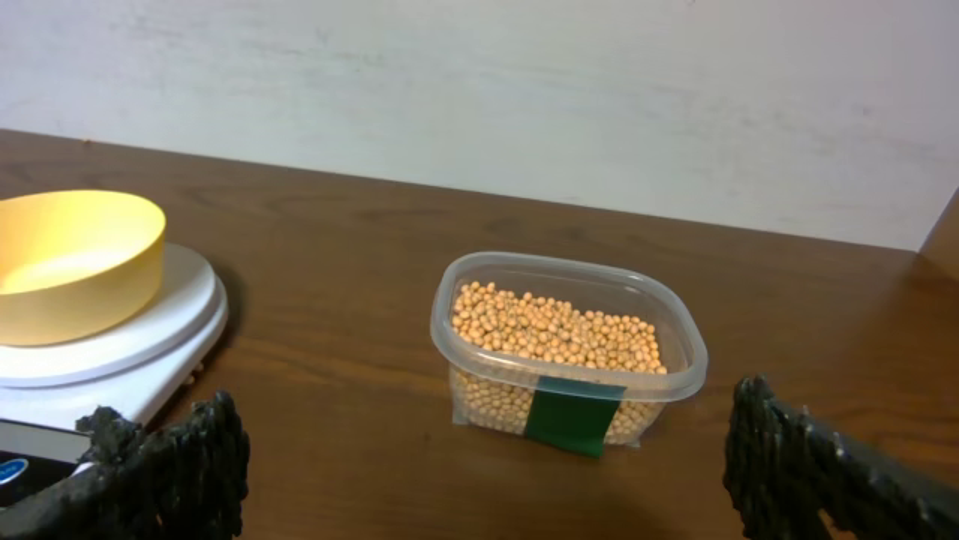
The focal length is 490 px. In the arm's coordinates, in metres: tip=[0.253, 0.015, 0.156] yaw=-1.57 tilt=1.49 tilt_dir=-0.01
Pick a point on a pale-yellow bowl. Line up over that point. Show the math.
Pale-yellow bowl: pixel (81, 237)
Going straight down, the gripper lands: below the image
Gap right in the image ≈ -0.257 m
Gap up in the image ≈ 0.224 m
Image right, in the arm's axes = (cos(yaw), sin(yaw)) = (cos(-1.57), sin(-1.57)) = (0.001, -1.000)
Image up, in the arm's axes = (-sin(yaw), cos(yaw)) = (1.000, 0.001)
Move = gap right × image right + gap up × image up = -0.257 × (0.001, -1.000) + 0.224 × (1.000, 0.001) = (0.224, 0.257) m
Target = tip + move = (0.253, 0.015) + (0.224, 0.257) = (0.477, 0.272) m
Length of the move = √(0.224² + 0.257²) = 0.341 m
Lined up before moving (within 0.02 m)? 0.341 ≥ 0.02, so no
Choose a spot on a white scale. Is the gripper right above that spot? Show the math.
White scale: pixel (122, 369)
Going straight down, the gripper lands: below the image
Gap right in the image ≈ -0.187 m
Gap up in the image ≈ 0.142 m
Image right, in the arm's axes = (cos(yaw), sin(yaw)) = (cos(-1.57), sin(-1.57)) = (0.001, -1.000)
Image up, in the arm's axes = (-sin(yaw), cos(yaw)) = (1.000, 0.001)
Move = gap right × image right + gap up × image up = -0.187 × (0.001, -1.000) + 0.142 × (1.000, 0.001) = (0.142, 0.187) m
Target = tip + move = (0.253, 0.015) + (0.142, 0.187) = (0.395, 0.202) m
Length of the move = √(0.142² + 0.187²) = 0.235 m
Lined up (within 0.02 m)? 0.235 ≥ 0.02, so no
